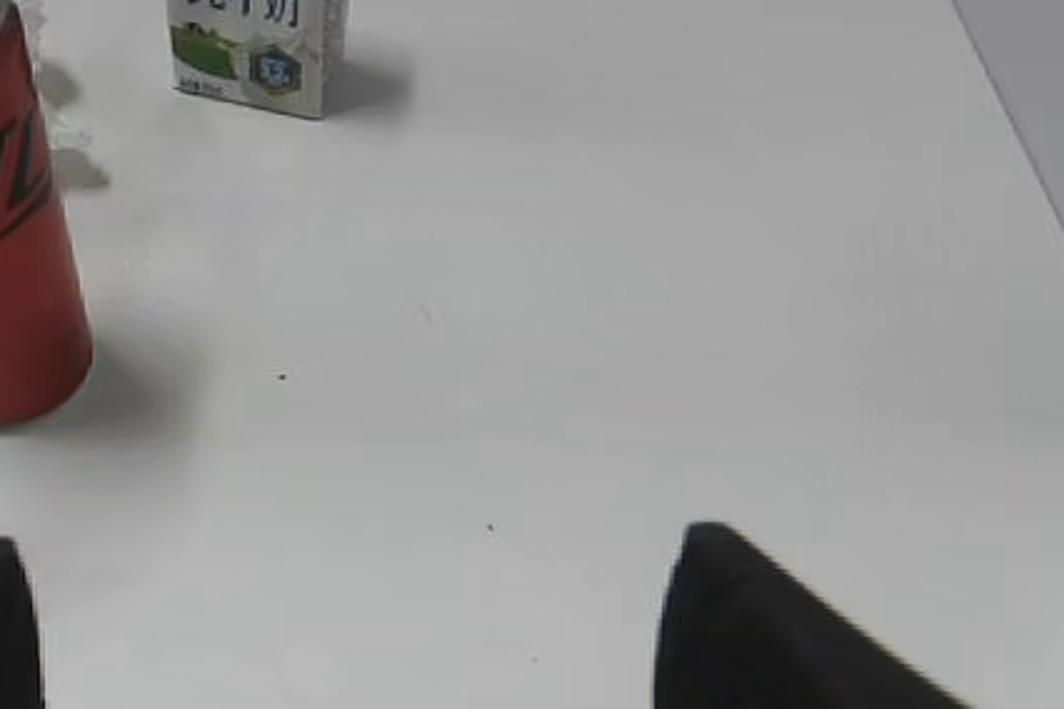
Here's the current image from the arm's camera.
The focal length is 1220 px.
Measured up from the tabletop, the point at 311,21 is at four centimetres.
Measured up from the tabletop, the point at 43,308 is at five centimetres.
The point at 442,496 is zero centimetres above the tabletop.
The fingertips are twenty-one centimetres off the tabletop.
